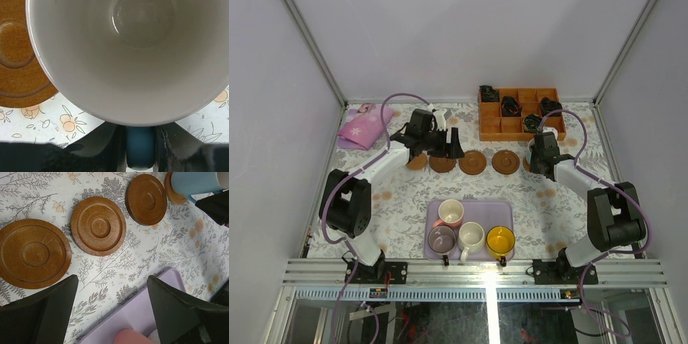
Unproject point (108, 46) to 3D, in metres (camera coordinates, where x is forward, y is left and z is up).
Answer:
(0.132, 0.003, 0.023)

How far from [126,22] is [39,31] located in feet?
0.27

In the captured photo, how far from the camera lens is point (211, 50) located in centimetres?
9.5

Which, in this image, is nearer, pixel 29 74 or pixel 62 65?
pixel 62 65

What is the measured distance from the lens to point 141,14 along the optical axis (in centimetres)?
15.3

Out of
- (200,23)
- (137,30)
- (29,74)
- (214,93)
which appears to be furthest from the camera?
(29,74)

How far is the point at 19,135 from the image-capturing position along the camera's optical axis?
0.22m

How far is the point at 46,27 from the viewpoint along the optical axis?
3.56 inches

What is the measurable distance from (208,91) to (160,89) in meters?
0.02

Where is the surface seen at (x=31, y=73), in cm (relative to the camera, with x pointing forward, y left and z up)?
(19.7, 6.9, 1.1)

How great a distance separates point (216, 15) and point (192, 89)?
36 mm

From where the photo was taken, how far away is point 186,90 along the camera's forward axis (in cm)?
9.2

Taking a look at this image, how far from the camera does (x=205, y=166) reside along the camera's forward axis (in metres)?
0.03

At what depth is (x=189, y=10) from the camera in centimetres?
12.1

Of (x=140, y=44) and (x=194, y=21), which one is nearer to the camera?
(x=194, y=21)

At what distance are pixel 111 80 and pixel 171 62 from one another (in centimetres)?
3.4

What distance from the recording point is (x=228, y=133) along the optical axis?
19.4 centimetres

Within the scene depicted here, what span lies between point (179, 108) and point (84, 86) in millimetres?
40

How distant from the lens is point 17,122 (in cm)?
21.7

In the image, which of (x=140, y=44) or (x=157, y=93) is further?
(x=140, y=44)

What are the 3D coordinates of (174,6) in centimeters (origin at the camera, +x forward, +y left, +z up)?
(14.4, -4.0, 5.3)

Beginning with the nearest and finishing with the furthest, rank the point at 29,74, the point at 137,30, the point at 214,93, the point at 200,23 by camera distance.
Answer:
the point at 214,93 < the point at 200,23 < the point at 137,30 < the point at 29,74
